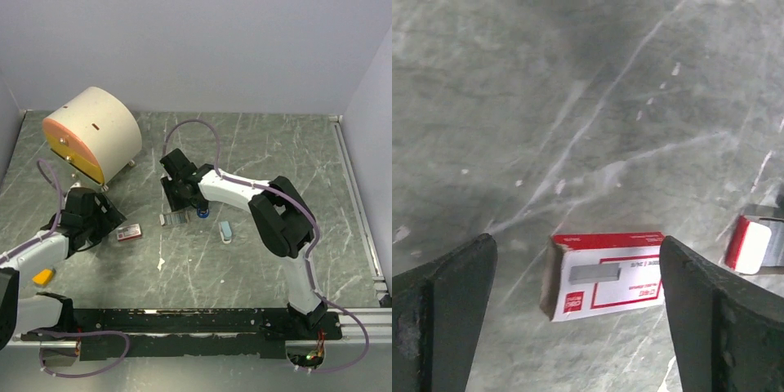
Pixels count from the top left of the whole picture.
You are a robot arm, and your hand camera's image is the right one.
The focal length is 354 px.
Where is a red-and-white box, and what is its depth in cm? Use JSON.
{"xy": [607, 273], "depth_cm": 17.0}
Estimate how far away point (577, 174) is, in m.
0.164
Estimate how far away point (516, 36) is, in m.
0.134
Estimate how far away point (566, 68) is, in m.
0.147
